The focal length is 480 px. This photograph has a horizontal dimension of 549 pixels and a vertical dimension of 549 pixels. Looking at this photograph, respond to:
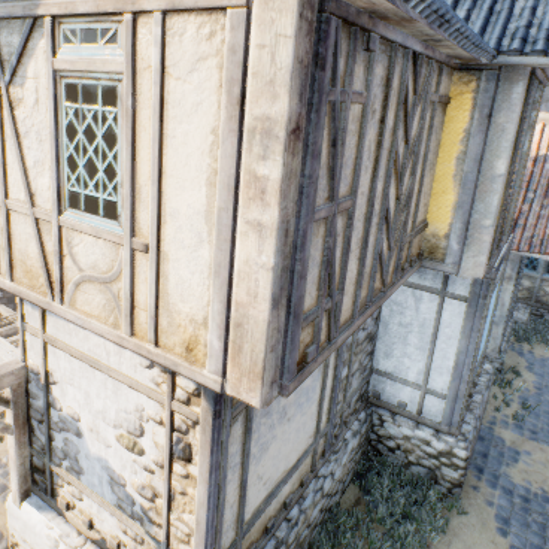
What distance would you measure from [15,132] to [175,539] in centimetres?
448

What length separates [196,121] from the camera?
340 centimetres

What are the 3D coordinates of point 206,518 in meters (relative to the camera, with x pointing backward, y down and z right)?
(-4.75, 2.30, -0.67)

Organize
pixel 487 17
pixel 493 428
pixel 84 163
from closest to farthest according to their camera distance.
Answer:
1. pixel 84 163
2. pixel 487 17
3. pixel 493 428

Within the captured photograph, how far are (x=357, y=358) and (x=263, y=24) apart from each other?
6086 mm

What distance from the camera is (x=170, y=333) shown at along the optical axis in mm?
4120

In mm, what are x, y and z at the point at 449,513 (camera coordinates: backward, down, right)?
(-7935, 3626, 2649)

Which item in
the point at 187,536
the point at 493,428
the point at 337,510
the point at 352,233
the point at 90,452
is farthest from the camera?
the point at 493,428

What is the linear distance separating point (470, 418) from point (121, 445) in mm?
6574

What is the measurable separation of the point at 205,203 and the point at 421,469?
7330 millimetres

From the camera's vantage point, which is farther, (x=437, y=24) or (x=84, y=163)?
(x=84, y=163)

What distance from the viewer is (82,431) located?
18.3 ft

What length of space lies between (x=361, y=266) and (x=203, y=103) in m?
2.43

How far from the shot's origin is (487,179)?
684cm

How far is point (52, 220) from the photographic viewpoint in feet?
14.8

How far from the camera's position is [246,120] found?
126 inches

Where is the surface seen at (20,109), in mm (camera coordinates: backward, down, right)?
(-4404, -1630, -2515)

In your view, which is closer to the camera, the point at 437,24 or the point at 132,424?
the point at 437,24

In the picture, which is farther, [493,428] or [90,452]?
[493,428]

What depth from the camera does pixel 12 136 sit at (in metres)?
4.52

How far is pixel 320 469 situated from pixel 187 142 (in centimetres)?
576

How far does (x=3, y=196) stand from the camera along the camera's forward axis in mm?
4845

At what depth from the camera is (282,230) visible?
3.37 m
